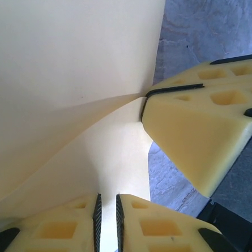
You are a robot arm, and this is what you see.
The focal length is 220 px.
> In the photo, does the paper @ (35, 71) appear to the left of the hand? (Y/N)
Y
